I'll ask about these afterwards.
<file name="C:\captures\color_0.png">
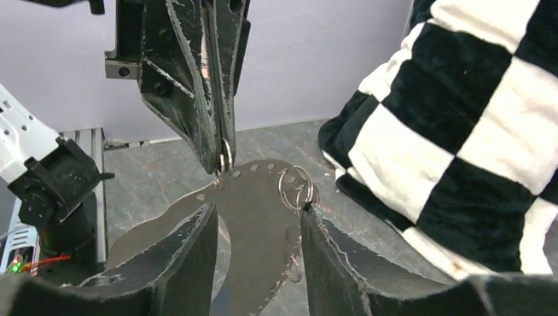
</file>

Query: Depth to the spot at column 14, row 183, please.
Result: approximately 39.1 cm
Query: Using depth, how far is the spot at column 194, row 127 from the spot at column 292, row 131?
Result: approximately 62.4 cm
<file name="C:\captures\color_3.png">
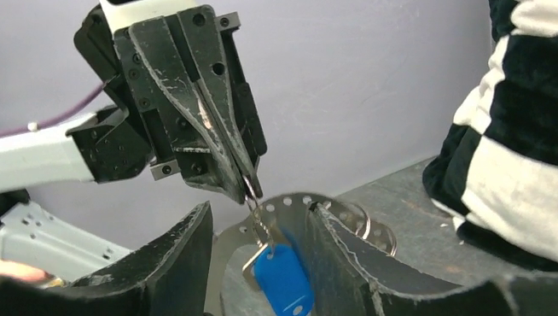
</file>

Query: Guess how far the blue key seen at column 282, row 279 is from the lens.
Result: approximately 17.1 cm
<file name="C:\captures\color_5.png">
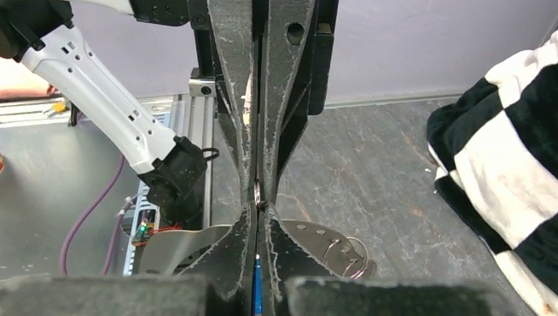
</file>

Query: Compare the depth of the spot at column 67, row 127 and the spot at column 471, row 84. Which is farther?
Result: the spot at column 471, row 84
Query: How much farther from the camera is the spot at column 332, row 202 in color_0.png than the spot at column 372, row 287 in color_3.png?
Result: 55.0 cm
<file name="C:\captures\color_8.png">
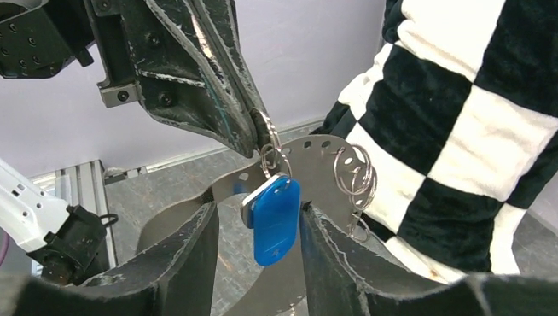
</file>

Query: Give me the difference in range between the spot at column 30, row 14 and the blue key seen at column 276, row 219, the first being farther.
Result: approximately 9.5 cm
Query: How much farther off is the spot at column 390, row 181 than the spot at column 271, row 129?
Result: approximately 44.2 cm
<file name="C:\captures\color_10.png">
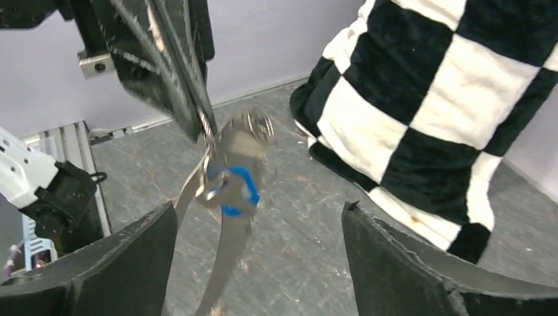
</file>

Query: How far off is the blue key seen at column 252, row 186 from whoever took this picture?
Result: approximately 18.4 cm
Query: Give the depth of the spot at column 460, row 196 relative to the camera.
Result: approximately 59.9 cm
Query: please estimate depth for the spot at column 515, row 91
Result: approximately 54.8 cm
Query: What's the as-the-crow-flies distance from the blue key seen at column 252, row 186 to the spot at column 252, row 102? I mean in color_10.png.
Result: approximately 66.7 cm
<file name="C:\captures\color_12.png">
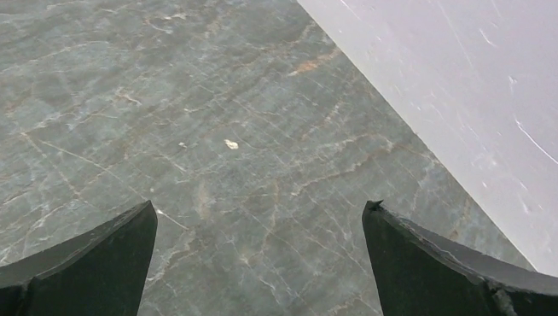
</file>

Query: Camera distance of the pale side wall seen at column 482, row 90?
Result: approximately 29.6 cm
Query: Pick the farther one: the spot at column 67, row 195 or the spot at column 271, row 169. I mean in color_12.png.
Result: the spot at column 271, row 169
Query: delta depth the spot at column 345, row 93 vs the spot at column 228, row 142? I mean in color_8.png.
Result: approximately 59.8 cm
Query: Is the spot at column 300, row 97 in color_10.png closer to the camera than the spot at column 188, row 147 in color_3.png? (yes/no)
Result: no
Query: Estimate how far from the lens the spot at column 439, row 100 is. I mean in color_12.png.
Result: approximately 32.5 cm
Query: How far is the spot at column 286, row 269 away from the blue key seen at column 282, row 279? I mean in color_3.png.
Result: approximately 0.6 cm
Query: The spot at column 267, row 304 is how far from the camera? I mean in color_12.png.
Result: approximately 20.5 cm
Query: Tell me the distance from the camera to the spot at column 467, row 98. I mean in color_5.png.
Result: approximately 67.2 cm
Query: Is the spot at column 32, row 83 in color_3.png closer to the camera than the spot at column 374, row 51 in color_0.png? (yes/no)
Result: yes
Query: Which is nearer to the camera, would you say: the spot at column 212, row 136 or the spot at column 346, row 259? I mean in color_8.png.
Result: the spot at column 346, row 259
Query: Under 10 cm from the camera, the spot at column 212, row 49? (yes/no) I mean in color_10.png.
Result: no
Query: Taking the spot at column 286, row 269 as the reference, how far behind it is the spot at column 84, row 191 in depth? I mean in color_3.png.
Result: approximately 53.9 cm
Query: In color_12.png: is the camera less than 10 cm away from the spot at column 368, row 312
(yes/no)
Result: no
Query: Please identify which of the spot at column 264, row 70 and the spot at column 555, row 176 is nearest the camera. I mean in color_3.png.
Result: the spot at column 555, row 176
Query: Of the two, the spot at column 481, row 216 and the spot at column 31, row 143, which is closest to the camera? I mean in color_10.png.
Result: the spot at column 481, row 216
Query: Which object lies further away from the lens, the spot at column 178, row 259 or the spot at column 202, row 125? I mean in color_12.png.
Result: the spot at column 202, row 125
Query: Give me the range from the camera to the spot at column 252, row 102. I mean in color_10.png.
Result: approximately 83.4 cm
